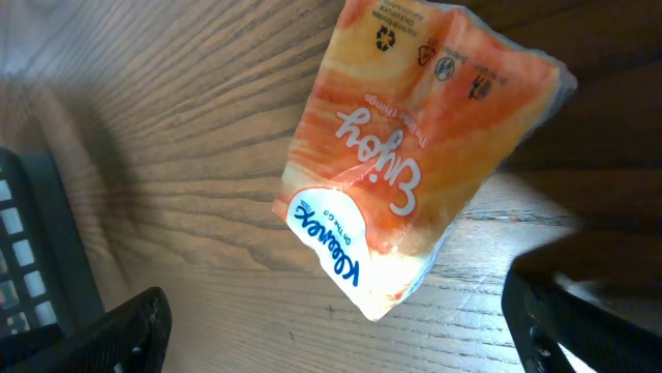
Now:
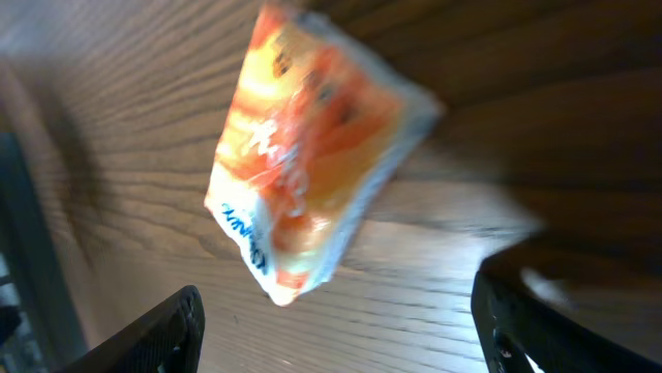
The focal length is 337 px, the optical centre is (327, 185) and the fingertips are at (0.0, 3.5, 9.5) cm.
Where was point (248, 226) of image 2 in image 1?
[329, 230]
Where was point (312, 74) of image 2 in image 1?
[425, 47]
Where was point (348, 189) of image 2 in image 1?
[479, 176]
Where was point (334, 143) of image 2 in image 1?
[460, 124]
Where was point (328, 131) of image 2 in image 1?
[450, 110]
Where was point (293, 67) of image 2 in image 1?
[397, 42]
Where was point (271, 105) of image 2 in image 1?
[366, 88]
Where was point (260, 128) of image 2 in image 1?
[349, 117]
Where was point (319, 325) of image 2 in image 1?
[389, 340]
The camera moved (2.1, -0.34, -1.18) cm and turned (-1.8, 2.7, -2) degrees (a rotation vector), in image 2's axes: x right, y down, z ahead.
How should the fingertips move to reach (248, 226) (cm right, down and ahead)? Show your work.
Same point in image 1: (329, 230)
Lens distortion: small
Corrected for the turn = (329, 230) rotated by (1.8, -2.7, 2) degrees = (312, 219)
Disparity in x = 312 - 248 = 64 px
Pixels from centre = 312 - 327 = -15 px
Depth = (focal length * move right - pixels from centre * move ahead) / disparity = (337 * 2.1 - (-15) * (-1.18)) / 64 = (707.7 - 17.7) / 64 = 690 / 64 = 10.8 cm
Right of the camera = (x - centre x) * depth / focal length = (248 - 327) * 10.8 / 337 = -2.5 cm
Down from the camera = (y - centre y) * depth / focal length = (226 - 185) * 10.8 / 337 = 1.3 cm
Offset = (right, down, depth) - fingertips = (-2.5, 1.3, 10.8) - (0.0, 3.5, 9.5) = (-2.5, -2.2, 1.3) cm
Between the fingers? no
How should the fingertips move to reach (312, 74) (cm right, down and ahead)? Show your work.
Same point in image 1: (425, 47)
Lens distortion: small
Corrected for the turn = (425, 47) rotated by (1.8, -2.7, 2) degrees = (414, 40)
Disparity in x = 414 - 312 = 102 px
Pixels from centre = 414 - 327 = 87 px
Depth = (focal length * move right - pixels from centre * move ahead) / disparity = (337 * 2.1 - 87 * (-1.18)) / 102 = (707.7 - (-102.66)) / 102 = 810.36 / 102 = 7.9 cm
Right of the camera = (x - centre x) * depth / focal length = (312 - 327) * 7.9 / 337 = -0.4 cm
Down from the camera = (y - centre y) * depth / focal length = (74 - 185) * 7.9 / 337 = -2.6 cm
Offset = (right, down, depth) - fingertips = (-0.4, -2.6, 7.9) - (0.0, 3.5, 9.5) = (-0.4, -6.1, -1.6) cm
Between the fingers? no
